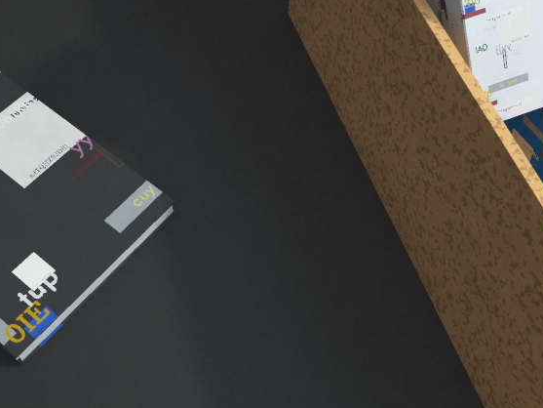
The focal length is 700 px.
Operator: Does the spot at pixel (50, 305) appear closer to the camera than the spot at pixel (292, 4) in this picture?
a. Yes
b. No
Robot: a.
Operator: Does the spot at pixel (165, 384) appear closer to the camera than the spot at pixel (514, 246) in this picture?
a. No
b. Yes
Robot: a.
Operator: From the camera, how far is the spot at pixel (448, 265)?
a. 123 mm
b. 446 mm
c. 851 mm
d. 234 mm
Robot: b.
